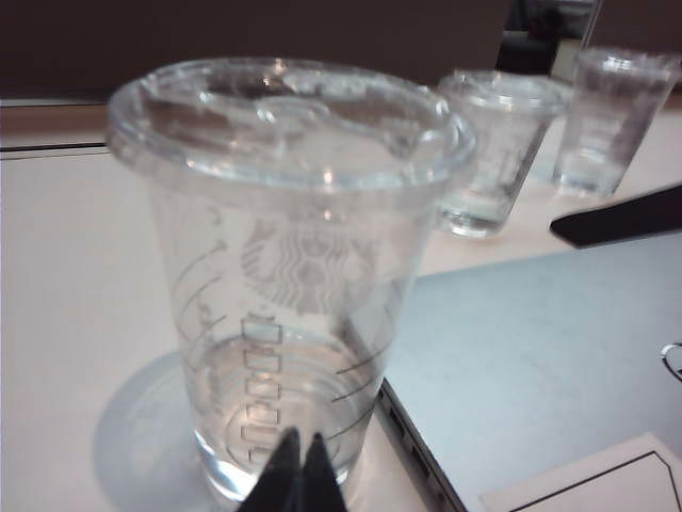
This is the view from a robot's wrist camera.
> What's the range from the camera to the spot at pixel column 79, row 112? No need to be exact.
roughly 55cm
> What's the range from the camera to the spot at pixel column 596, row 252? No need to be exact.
roughly 35cm
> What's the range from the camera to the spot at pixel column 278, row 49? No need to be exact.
roughly 62cm
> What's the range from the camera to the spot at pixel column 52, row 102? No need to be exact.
roughly 55cm
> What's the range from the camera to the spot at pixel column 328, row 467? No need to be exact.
roughly 9cm
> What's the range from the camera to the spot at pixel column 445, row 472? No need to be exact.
roughly 19cm
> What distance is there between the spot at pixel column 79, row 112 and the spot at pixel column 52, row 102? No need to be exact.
roughly 4cm
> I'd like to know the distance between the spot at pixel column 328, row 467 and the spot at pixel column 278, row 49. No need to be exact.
roughly 62cm
